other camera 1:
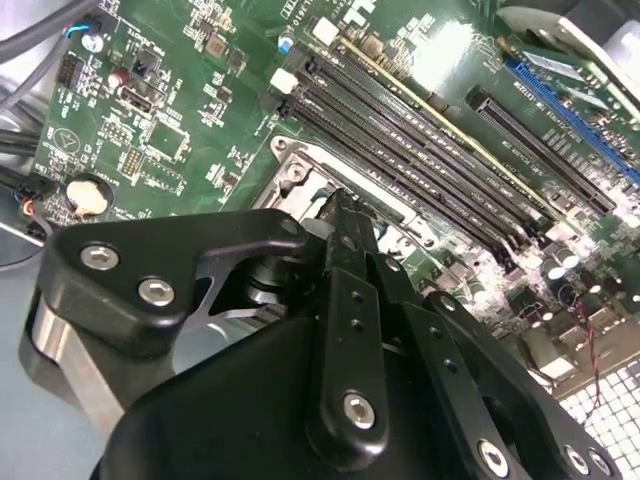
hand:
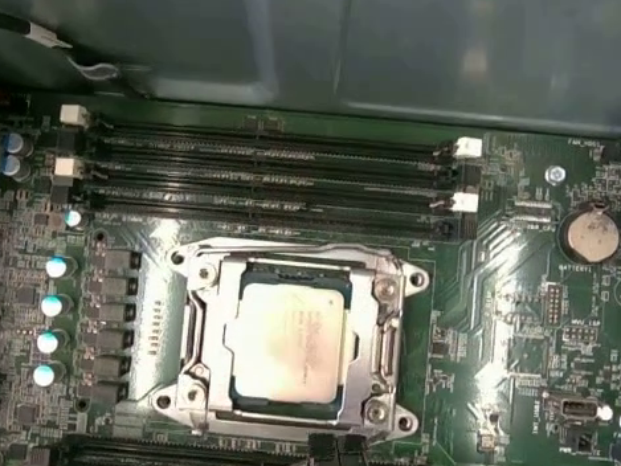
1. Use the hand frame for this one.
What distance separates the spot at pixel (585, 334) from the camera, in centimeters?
About 21 centimetres
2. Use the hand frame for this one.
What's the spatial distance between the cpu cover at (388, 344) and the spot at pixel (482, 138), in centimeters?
About 9 centimetres
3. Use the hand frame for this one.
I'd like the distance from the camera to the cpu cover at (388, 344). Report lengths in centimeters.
About 20 centimetres
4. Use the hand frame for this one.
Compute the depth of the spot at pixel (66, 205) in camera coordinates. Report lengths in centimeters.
About 20 centimetres
